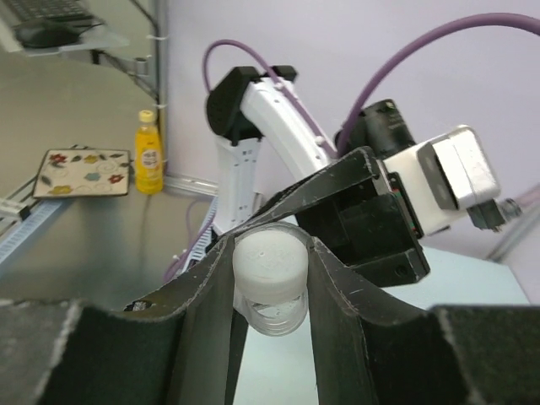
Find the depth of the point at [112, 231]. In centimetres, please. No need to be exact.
75 centimetres
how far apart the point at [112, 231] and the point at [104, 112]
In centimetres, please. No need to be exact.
39 centimetres
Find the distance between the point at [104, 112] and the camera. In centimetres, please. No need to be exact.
94 centimetres
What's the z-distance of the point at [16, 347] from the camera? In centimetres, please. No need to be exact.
3 centimetres
